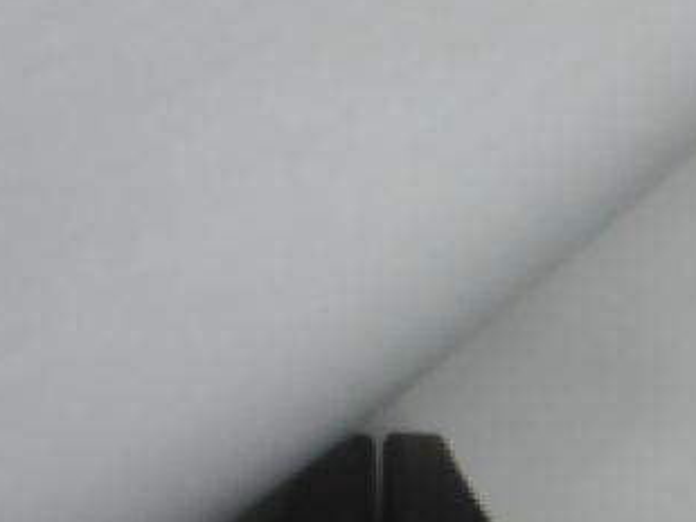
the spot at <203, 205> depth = 9.8 centimetres.
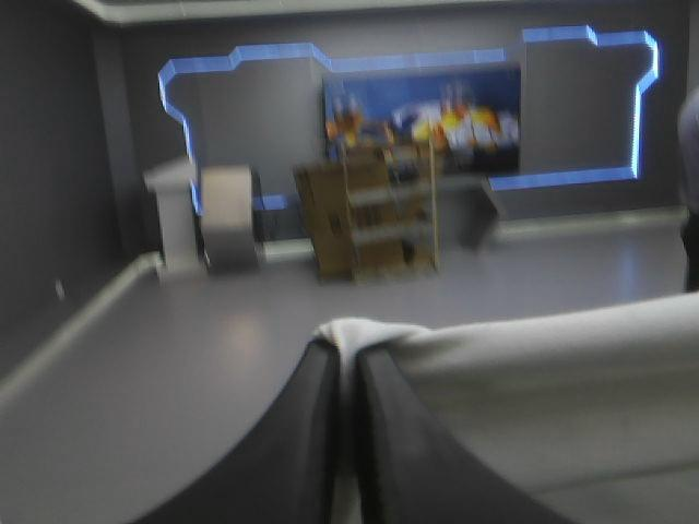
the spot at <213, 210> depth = 423.1 centimetres.
